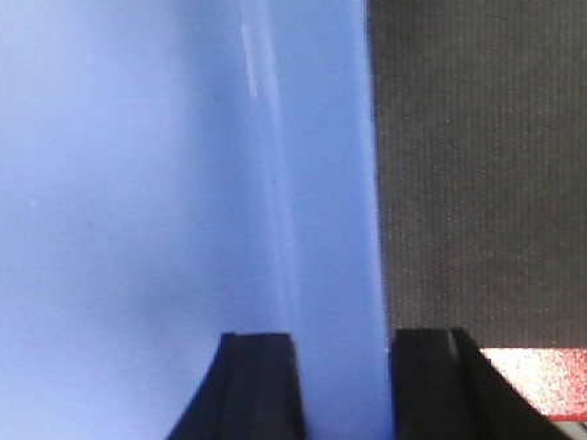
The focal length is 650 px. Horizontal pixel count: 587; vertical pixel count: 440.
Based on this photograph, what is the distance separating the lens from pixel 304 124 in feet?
0.308

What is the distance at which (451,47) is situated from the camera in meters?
0.196

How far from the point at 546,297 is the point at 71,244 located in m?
0.153

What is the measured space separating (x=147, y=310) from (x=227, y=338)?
0.197 feet

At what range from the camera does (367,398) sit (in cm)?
10.0

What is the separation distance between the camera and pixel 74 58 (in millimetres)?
150

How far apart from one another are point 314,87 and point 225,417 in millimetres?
47

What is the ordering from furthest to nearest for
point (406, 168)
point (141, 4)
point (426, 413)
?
point (406, 168), point (141, 4), point (426, 413)

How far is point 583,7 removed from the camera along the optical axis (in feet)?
0.645

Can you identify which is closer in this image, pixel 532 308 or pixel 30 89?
pixel 30 89

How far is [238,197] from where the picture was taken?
0.501ft

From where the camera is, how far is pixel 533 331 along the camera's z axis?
0.222 m

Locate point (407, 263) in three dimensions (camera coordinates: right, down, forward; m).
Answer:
(0.036, 0.014, 0.206)

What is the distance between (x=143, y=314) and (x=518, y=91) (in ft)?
0.435

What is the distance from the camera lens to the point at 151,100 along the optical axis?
5.90 inches

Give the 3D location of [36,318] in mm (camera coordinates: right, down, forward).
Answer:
(-64, 24, 168)

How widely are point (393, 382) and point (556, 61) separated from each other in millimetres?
145

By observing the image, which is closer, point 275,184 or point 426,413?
point 426,413

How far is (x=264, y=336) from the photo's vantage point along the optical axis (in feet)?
0.349

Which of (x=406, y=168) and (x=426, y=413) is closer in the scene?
(x=426, y=413)

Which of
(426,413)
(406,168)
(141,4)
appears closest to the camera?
(426,413)

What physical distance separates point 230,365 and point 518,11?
153mm

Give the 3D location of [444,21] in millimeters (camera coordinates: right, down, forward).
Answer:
(46, -60, 193)
